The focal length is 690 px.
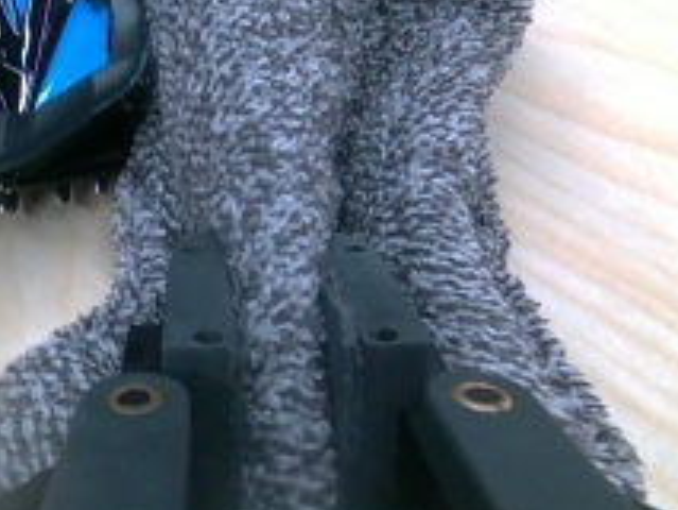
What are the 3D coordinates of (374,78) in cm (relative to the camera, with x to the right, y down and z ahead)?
(0.5, -2.7, 10.7)

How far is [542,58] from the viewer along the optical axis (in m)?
0.16

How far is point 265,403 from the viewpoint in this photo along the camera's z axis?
2.84 inches

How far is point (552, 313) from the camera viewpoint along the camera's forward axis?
0.13 m

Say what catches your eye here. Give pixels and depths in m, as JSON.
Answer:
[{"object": "grey cloth", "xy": [332, 71], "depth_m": 0.094}]

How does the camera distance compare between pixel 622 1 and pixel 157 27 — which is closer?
pixel 157 27

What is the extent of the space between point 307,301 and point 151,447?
0.03 m

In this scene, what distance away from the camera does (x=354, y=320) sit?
0.07 metres

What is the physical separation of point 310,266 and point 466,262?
0.95 inches

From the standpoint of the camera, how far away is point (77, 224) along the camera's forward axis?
134mm

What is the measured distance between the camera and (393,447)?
0.07 metres

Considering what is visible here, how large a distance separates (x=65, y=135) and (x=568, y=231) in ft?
0.31

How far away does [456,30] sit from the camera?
110mm

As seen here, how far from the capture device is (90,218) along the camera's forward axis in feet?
0.44

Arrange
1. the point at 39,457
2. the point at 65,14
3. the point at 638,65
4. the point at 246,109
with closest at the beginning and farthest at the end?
the point at 39,457, the point at 246,109, the point at 65,14, the point at 638,65

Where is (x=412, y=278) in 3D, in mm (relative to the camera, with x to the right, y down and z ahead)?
(9, 3, 92)

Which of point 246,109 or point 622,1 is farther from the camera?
point 622,1

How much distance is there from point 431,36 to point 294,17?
0.03 meters
